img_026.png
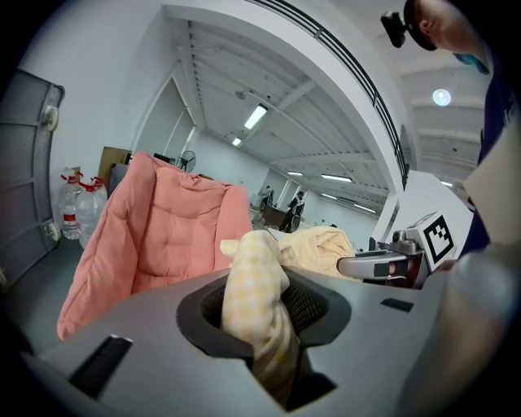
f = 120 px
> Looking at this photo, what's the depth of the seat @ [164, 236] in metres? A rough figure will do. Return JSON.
{"answer_m": 0.5}
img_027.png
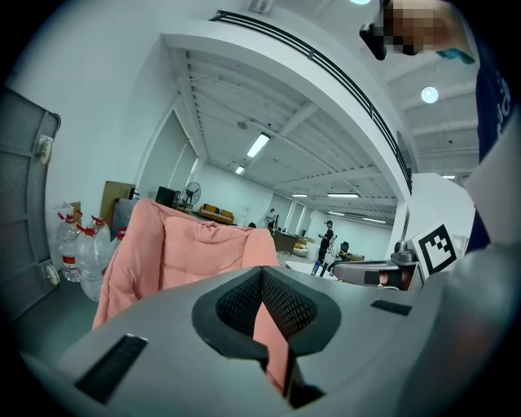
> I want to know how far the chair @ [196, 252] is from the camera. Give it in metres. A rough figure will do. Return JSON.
{"answer_m": 0.4}
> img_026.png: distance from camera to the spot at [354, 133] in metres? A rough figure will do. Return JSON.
{"answer_m": 1.8}
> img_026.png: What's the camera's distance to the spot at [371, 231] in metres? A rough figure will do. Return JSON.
{"answer_m": 4.0}
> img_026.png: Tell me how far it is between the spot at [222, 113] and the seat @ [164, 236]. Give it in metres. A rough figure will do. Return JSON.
{"answer_m": 4.2}
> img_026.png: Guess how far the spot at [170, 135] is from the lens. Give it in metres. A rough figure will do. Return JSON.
{"answer_m": 2.7}
